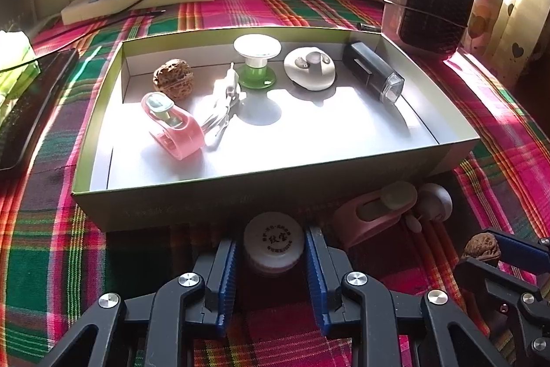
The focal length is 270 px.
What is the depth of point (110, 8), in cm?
30.4
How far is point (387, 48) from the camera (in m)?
0.228
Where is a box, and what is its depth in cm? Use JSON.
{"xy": [292, 148], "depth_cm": 16.7}
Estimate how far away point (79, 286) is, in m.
0.099
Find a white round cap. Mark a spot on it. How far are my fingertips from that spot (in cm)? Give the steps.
Where the fingertips would meet: pixel (270, 229), depth ≈ 13.1 cm
White round cap: pixel (275, 241), depth ≈ 11.2 cm
Forward = object depth − fingertip depth = 11.2 − 13.1 = -1.9 cm
Right of the fingertips ≈ 0.2 cm
Down from the fingertips ≈ 0.1 cm
Distance = √(forward² + right² + down²) = √((-1.9)² + 0.2² + 0.1²) = 1.9 cm
